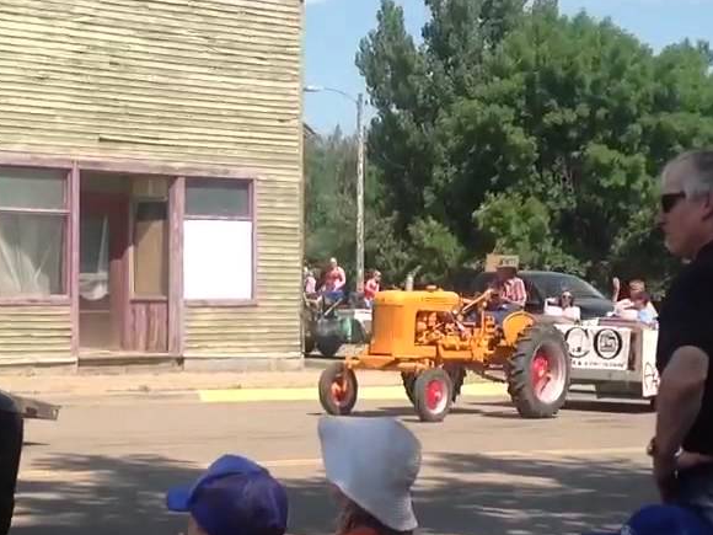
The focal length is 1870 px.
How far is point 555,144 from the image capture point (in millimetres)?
55227

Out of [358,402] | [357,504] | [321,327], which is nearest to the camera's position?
[357,504]

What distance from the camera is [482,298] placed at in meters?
20.8

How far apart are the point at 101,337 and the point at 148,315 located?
0.79m

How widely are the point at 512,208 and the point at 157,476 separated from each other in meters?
41.3

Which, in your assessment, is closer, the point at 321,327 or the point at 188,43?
the point at 188,43

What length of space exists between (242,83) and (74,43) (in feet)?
10.4

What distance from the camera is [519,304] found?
21910 mm

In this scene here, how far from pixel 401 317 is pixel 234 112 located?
29.8ft

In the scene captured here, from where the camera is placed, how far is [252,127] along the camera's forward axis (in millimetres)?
28374

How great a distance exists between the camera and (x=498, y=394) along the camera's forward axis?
24.7 metres

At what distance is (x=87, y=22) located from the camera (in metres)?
26.1

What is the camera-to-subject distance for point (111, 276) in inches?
1084

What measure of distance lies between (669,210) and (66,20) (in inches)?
863

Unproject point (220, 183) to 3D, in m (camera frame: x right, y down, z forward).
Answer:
(-2.03, -1.25, 27.86)

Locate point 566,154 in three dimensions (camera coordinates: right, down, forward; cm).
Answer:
(611, -330, 5508)

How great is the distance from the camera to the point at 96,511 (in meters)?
11.6

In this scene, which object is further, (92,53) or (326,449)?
(92,53)

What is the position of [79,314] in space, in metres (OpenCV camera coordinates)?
(-4.00, 0.67, 26.79)

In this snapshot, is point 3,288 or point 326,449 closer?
point 326,449

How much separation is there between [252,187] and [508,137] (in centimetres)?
2751

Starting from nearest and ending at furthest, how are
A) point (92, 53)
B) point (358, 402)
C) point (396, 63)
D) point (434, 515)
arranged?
1. point (434, 515)
2. point (358, 402)
3. point (92, 53)
4. point (396, 63)

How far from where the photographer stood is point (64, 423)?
1801 centimetres
